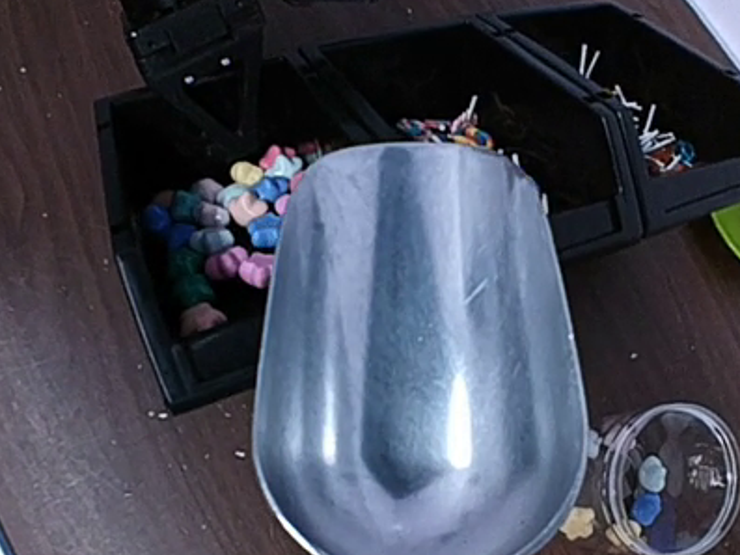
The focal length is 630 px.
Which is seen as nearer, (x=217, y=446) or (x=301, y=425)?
(x=301, y=425)

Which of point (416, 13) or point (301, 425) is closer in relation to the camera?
point (301, 425)

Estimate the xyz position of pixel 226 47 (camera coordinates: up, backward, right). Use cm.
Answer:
(11.4, -29.7, -7.3)

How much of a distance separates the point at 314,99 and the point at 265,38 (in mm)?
141

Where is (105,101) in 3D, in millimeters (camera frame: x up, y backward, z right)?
(94, -314, -144)

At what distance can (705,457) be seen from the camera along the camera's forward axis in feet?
1.044

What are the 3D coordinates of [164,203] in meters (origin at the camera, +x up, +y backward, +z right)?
(0.042, -0.350, -0.118)

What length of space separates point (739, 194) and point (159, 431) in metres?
0.364

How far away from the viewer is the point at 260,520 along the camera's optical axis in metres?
0.341

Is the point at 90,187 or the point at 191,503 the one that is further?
the point at 90,187

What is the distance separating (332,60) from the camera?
0.357m

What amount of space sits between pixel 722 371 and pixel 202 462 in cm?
36.7

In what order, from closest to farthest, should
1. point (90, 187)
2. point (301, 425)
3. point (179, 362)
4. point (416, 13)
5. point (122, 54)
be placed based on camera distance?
point (301, 425)
point (179, 362)
point (90, 187)
point (122, 54)
point (416, 13)

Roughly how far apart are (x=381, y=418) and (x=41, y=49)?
0.434 m

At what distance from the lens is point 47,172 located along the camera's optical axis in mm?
382

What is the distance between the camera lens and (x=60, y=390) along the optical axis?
0.344 metres

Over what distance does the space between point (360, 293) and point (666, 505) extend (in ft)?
1.087

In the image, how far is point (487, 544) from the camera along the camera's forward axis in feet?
0.302

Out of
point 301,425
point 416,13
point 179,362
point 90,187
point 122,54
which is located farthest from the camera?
point 416,13

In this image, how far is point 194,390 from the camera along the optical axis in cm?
24.2

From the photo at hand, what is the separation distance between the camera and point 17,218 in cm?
36.9

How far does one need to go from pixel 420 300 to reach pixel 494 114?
0.288m

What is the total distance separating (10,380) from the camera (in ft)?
1.114
